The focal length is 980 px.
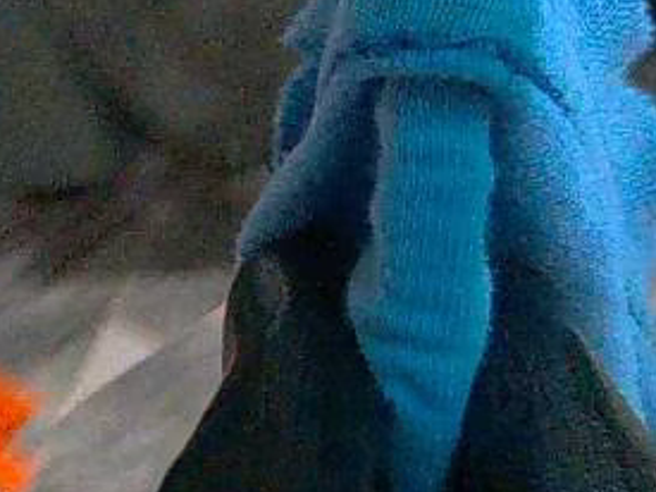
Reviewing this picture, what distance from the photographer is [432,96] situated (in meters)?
0.07

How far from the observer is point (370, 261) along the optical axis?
2.82 inches

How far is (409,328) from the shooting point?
0.07m

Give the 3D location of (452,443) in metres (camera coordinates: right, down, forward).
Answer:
(0.009, 0.014, 0.068)

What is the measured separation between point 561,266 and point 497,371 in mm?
12

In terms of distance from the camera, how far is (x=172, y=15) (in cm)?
93.9

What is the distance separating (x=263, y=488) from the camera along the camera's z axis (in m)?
0.06

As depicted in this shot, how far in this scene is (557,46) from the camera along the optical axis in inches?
2.96

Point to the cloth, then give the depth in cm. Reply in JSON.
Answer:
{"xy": [473, 146], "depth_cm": 7.0}

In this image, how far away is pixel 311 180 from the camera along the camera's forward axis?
3.28 inches

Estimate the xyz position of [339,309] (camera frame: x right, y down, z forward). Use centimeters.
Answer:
(0.1, 0.5, 7.5)

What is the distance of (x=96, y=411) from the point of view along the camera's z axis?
1100mm

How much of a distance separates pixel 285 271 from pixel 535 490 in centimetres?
2.9
